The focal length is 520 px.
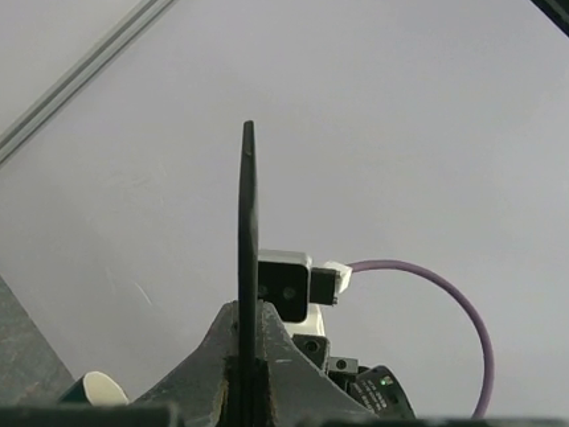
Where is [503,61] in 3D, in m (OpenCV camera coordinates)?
(0.334, -0.232, 0.828)

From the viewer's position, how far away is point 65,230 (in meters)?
0.882

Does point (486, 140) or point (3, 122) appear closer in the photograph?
point (486, 140)

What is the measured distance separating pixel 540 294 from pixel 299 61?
1.704ft

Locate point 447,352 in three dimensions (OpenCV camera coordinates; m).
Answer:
(0.249, 0.213, 0.792)

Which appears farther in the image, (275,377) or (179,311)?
(179,311)

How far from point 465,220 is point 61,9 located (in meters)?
0.689

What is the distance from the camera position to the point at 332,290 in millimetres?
330

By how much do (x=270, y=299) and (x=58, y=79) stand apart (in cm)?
73.4

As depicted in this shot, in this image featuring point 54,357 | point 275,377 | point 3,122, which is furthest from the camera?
point 3,122

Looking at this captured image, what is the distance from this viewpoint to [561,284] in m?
0.783

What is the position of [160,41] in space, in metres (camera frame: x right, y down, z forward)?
(-0.213, -0.294, 0.898)

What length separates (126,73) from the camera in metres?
0.900

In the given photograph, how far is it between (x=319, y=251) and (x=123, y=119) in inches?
15.95

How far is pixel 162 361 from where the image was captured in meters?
0.836

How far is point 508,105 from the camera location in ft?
2.689

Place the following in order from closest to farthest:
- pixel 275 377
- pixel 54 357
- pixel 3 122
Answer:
pixel 275 377 → pixel 54 357 → pixel 3 122

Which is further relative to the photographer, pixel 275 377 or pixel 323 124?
pixel 323 124

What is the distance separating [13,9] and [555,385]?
0.948 metres

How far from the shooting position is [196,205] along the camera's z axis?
86.0 cm

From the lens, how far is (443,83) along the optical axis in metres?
0.834

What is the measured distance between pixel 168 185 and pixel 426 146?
1.381ft

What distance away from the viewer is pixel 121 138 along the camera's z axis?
0.889 metres
